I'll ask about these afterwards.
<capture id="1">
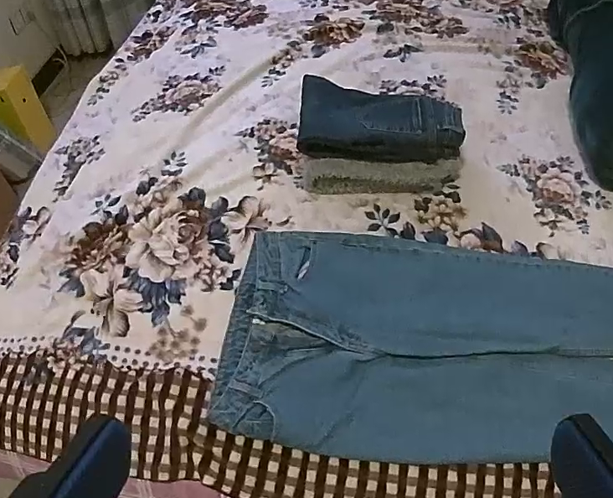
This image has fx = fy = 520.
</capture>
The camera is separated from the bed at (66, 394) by 77.0 cm.
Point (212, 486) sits 68.2 cm from the camera.
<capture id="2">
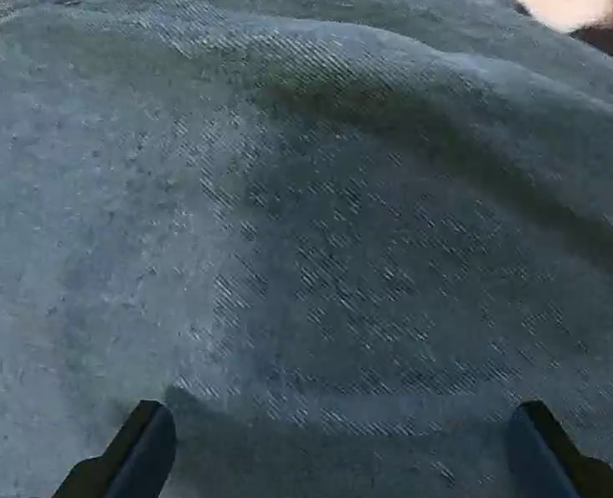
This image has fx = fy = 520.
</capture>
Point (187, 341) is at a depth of 12.0 cm.
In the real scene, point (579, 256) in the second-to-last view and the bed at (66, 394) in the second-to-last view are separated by 96.3 cm, point to point.
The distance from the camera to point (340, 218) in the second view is 11.6 cm.
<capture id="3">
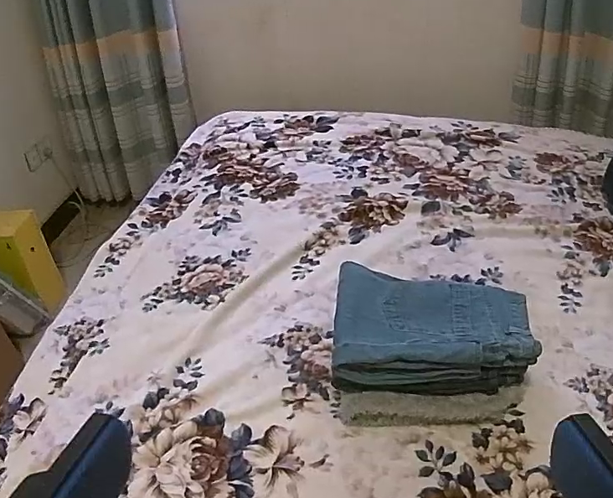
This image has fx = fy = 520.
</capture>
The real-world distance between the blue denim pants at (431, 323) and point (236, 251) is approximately 54.4 cm.
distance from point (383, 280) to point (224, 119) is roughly 112.3 cm
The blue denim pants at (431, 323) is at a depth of 78.0 cm.
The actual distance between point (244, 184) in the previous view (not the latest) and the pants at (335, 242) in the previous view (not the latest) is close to 2.5 cm.
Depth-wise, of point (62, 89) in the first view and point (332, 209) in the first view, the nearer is point (332, 209) in the first view.
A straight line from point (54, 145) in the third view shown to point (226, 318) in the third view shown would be 163.7 cm long.
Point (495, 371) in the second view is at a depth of 11.1 cm.
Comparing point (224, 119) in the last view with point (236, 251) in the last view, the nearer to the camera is point (236, 251) in the last view.
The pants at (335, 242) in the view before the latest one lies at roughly 11.6 cm from the camera.
